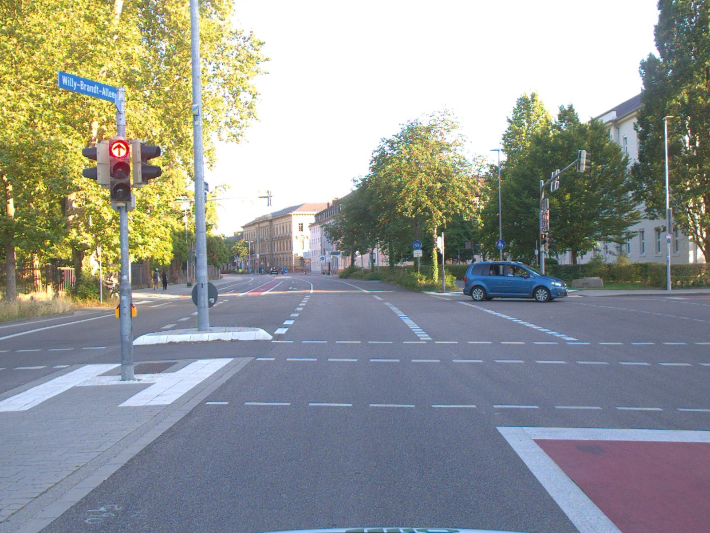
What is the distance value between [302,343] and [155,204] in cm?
2513

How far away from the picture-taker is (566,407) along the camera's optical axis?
7.98m

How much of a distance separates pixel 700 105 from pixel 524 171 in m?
11.5

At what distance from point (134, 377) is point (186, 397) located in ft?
5.96

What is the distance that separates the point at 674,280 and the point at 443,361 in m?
30.5

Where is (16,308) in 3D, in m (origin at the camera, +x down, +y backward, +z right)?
(1.47, -26.54, -12.46)

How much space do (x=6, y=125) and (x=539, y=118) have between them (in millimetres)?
39706

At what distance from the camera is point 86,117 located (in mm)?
31883

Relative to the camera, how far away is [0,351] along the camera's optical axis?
15.3 m

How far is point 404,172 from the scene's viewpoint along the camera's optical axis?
43025 mm

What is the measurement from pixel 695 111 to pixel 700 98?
72 cm

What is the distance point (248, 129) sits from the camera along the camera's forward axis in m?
42.2

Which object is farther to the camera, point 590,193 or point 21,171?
point 590,193

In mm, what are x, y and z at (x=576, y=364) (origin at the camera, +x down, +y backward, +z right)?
(1513, -11576, 3590)

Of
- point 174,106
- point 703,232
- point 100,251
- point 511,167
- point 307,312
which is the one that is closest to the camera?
point 307,312

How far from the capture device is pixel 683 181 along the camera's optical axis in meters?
40.1

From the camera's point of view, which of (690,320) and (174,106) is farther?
(174,106)

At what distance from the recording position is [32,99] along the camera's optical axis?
27914mm

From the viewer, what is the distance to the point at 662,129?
41441mm

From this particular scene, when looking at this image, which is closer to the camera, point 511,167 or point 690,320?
point 690,320

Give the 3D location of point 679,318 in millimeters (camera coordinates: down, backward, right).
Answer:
(1465, -21081, 9596)

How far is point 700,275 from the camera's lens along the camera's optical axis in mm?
37807

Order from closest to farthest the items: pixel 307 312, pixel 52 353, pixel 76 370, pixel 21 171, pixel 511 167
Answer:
1. pixel 76 370
2. pixel 52 353
3. pixel 307 312
4. pixel 21 171
5. pixel 511 167
